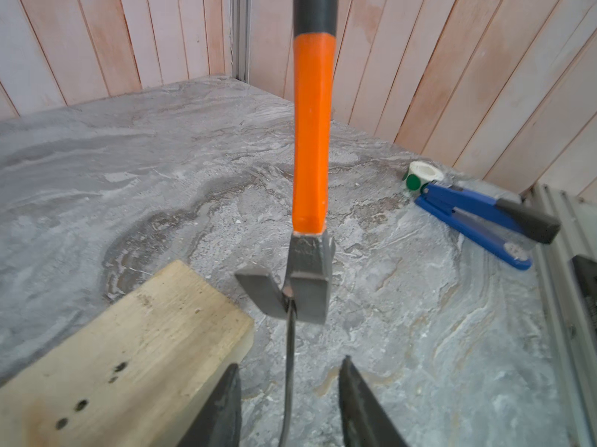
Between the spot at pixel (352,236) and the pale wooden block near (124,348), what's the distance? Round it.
approx 9 in
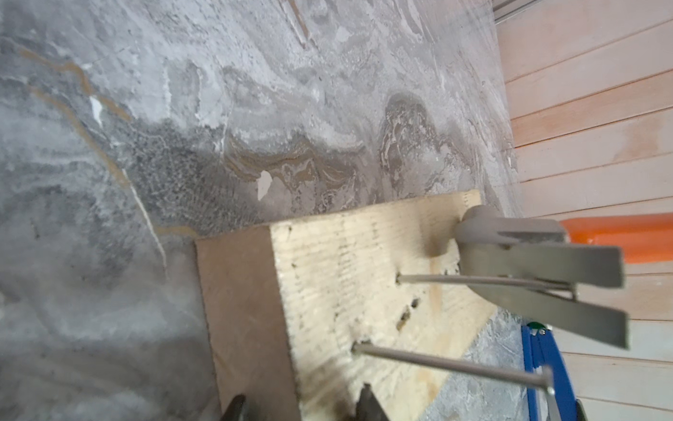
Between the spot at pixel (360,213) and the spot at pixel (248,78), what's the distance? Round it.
approx 3 in
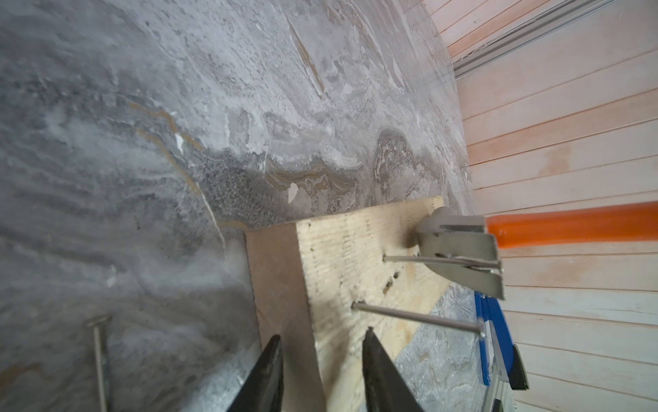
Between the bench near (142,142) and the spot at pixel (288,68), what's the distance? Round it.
approx 4 in
